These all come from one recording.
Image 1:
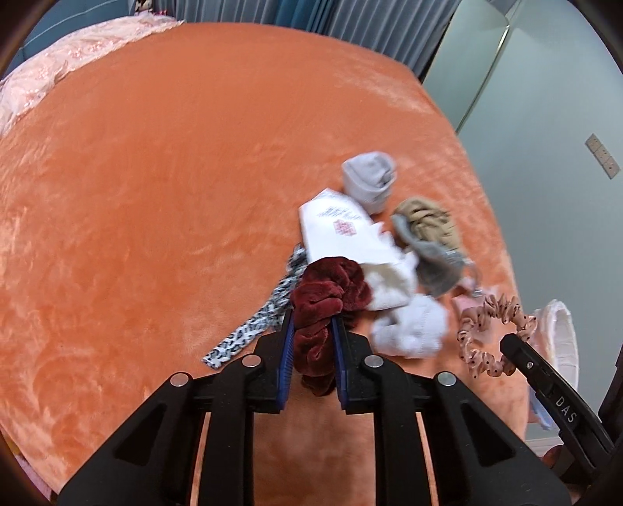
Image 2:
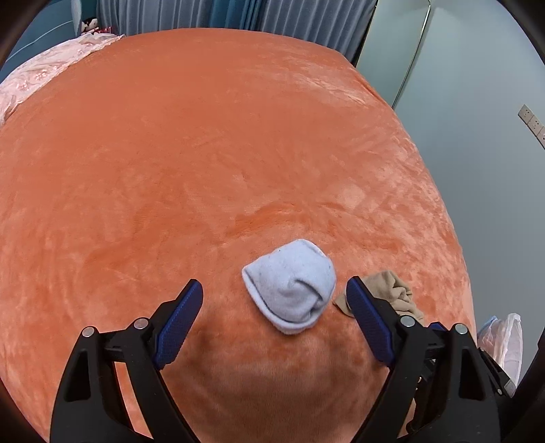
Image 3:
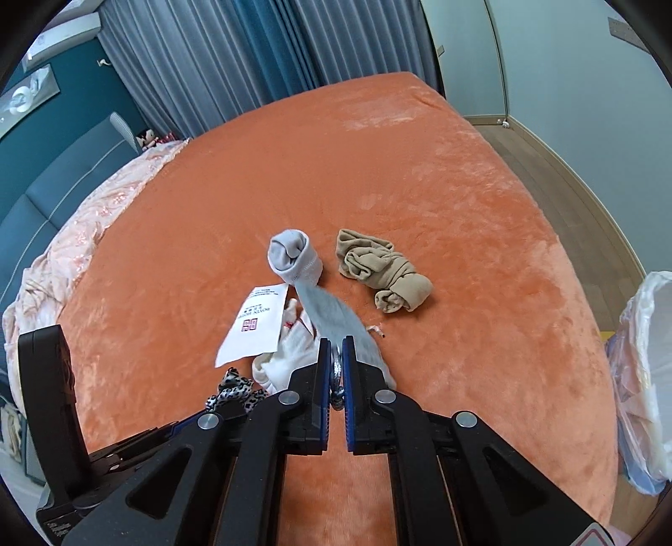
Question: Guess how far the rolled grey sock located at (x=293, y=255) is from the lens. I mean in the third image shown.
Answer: 26.0 cm

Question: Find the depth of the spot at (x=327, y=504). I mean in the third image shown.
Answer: 14.9 cm

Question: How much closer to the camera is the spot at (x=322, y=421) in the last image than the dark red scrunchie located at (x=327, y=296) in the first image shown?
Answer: 3.9 cm

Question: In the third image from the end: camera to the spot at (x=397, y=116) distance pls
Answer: 44.2 cm

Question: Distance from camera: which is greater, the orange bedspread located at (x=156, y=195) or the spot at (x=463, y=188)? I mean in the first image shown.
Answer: the spot at (x=463, y=188)

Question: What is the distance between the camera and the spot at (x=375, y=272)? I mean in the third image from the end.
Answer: 17.7 cm

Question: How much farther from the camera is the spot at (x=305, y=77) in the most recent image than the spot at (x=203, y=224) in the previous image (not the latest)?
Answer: 119.3 cm

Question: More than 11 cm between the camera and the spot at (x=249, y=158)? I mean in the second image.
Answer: yes

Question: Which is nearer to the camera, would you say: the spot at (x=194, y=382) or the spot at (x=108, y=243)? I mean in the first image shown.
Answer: the spot at (x=194, y=382)

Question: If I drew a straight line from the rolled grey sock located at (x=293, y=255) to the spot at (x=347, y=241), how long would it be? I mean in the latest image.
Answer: 5.7 cm

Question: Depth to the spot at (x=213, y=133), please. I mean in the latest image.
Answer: 118.5 cm

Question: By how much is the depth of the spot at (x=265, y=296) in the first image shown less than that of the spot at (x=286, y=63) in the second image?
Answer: 27.5 cm

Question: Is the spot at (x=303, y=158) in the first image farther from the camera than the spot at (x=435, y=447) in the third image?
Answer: yes

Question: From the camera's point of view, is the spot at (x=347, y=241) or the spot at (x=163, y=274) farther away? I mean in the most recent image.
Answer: the spot at (x=163, y=274)

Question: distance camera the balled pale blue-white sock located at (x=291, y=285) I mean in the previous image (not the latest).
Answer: 10.0 cm

